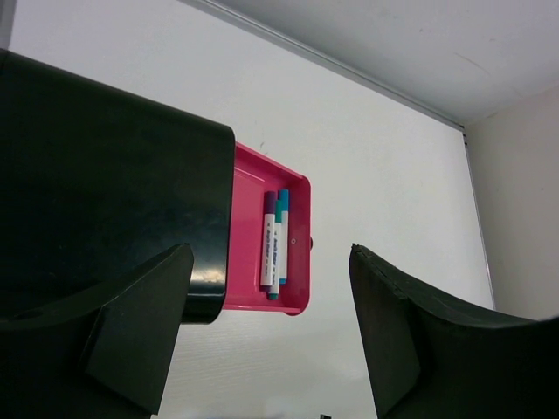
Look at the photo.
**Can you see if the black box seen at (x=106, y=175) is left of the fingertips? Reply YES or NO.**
YES

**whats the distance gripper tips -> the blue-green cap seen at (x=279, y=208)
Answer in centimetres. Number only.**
28.3

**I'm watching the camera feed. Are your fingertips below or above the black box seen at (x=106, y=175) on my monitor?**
below

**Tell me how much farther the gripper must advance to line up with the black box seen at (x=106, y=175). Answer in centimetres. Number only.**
10.4

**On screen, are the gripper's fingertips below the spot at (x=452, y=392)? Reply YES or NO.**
NO

